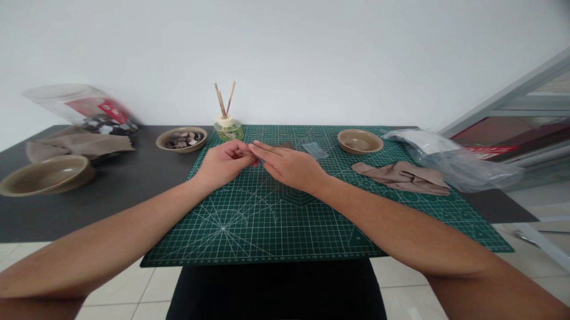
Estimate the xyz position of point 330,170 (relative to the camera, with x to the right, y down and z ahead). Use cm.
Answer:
(11.7, 3.2, 33.8)

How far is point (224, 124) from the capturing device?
0.354m

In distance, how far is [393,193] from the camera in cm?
29.5

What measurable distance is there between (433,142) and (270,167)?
0.416m

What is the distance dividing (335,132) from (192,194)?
0.438 m

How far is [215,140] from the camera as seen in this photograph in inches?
16.20

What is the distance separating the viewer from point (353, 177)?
12.79 inches

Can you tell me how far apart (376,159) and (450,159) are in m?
0.165

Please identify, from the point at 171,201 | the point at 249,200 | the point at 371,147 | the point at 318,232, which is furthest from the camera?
the point at 371,147

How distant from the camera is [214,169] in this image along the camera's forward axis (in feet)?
0.756

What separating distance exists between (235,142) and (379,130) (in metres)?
0.469

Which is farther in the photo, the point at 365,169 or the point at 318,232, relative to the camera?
the point at 365,169

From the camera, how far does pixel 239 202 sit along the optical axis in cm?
27.4

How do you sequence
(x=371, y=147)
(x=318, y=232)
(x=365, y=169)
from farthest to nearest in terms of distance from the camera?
(x=371, y=147)
(x=365, y=169)
(x=318, y=232)

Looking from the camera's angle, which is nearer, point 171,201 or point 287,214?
point 171,201

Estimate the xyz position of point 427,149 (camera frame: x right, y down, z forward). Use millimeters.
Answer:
(355, -36, 340)

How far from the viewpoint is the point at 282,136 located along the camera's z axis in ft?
1.386

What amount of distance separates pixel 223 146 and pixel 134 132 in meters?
0.402

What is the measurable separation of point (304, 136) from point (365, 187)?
0.243 m

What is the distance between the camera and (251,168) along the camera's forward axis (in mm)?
335

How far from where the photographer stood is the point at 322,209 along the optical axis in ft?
0.875

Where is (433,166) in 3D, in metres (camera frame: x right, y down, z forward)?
(0.360, 0.017, 0.330)
